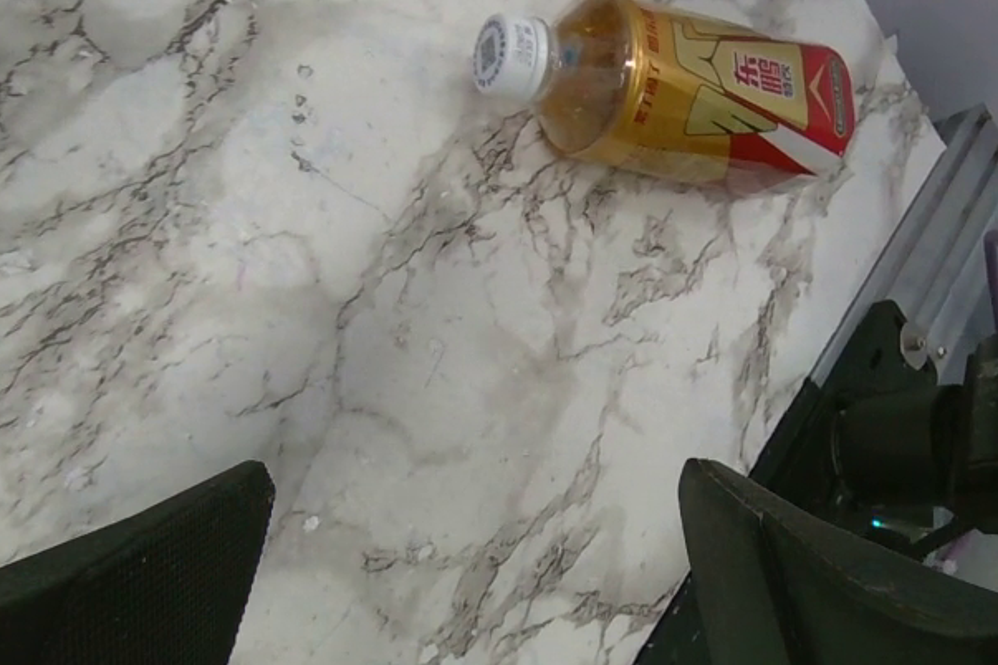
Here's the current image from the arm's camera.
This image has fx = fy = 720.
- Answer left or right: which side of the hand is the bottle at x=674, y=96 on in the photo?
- Right
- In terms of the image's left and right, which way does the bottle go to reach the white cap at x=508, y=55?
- Left
